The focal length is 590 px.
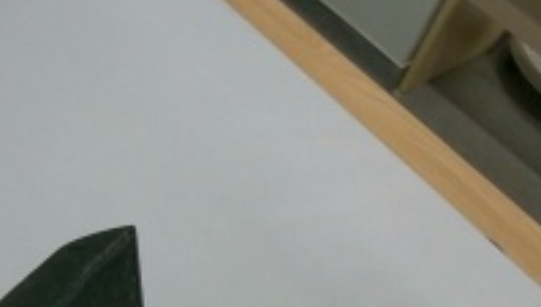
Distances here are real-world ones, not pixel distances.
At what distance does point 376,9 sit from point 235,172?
4.343ft

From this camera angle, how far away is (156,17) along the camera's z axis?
1.656ft

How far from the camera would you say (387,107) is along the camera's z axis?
54.7 centimetres

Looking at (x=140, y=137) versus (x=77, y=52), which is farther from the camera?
(x=77, y=52)

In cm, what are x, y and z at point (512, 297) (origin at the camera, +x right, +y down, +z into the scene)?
(17.1, 10.1, 39.6)

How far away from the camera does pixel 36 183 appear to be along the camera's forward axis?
1.162ft

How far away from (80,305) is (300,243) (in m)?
0.31

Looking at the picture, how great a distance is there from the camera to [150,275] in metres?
0.33

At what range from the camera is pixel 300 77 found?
19.92 inches

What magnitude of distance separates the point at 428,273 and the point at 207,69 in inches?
9.08

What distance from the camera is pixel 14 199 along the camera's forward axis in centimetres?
34.2

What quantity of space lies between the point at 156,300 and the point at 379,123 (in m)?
0.28

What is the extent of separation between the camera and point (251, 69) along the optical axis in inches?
19.47

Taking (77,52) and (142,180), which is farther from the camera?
(77,52)

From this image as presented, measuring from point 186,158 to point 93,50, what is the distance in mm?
119

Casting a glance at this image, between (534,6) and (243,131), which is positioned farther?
(534,6)

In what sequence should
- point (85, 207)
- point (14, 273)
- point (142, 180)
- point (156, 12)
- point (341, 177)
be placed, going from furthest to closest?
point (156, 12) → point (341, 177) → point (142, 180) → point (85, 207) → point (14, 273)

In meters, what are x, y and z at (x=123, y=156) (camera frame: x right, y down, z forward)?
(-0.093, 0.003, 0.388)

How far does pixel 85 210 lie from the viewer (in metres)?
0.35

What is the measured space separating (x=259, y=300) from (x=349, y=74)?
28.8 centimetres

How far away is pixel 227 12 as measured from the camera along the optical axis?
1.785ft

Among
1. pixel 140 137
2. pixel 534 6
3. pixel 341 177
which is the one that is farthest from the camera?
pixel 534 6

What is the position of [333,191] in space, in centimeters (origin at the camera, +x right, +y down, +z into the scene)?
(4.5, 2.8, 42.0)
